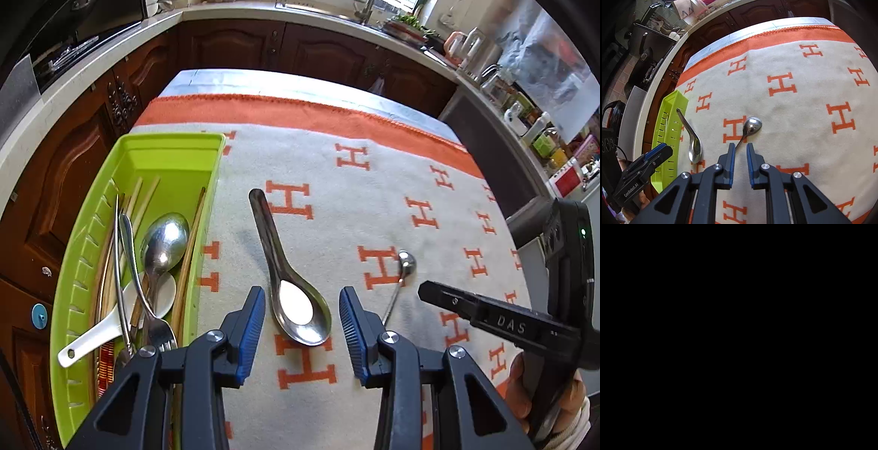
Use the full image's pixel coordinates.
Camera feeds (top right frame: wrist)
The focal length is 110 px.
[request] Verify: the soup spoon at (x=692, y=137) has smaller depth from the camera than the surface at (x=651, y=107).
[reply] Yes.
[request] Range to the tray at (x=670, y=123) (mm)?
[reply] About 215 mm.
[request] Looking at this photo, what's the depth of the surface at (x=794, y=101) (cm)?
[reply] About 14.2 cm.
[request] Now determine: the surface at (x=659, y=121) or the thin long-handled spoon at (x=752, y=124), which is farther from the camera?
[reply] The surface at (x=659, y=121).
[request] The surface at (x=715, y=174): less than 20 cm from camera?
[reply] Yes.
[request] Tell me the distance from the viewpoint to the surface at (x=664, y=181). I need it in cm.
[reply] About 16.9 cm.
